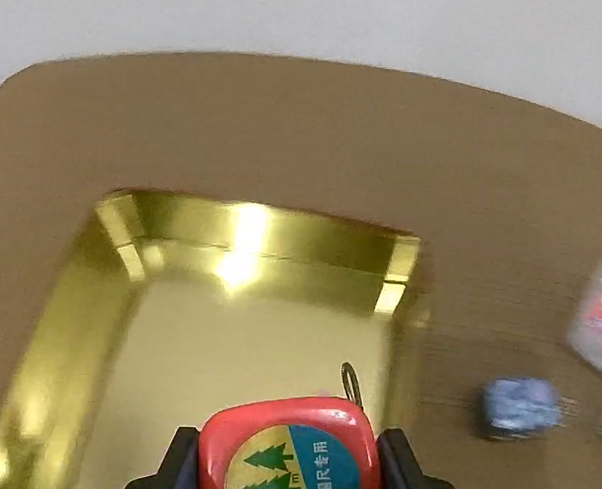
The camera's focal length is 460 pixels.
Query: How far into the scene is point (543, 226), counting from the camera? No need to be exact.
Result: 11 inches.
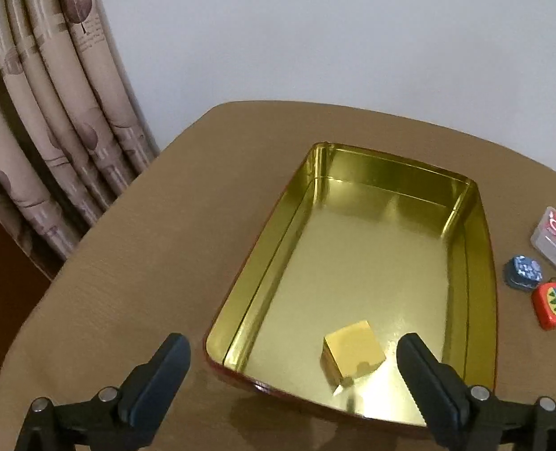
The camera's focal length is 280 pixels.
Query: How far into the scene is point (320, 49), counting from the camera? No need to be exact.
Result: 15 inches.
